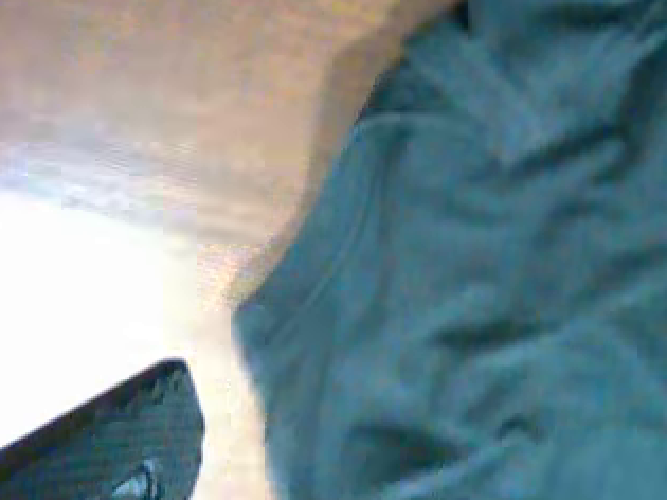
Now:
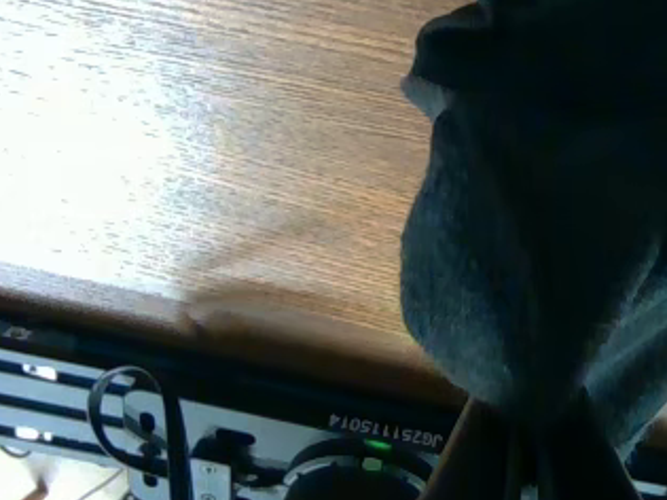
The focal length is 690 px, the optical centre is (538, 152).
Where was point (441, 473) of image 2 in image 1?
on the gripper
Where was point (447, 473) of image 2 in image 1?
on the gripper
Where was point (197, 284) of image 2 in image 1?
out of view
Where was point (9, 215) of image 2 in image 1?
out of view
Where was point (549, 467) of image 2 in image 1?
on the gripper
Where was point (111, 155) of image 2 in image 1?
out of view
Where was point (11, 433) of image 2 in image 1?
out of view
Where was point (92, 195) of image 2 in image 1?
out of view
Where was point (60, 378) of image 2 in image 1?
out of view
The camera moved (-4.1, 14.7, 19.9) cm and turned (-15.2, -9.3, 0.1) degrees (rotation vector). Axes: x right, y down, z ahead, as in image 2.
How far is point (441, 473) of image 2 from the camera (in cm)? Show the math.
In image 1: it moves with the camera, so can't triangulate
Estimated depth ≈ 6.4 cm
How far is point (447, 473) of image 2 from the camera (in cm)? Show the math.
In image 1: it moves with the camera, so can't triangulate
Estimated depth ≈ 6.3 cm
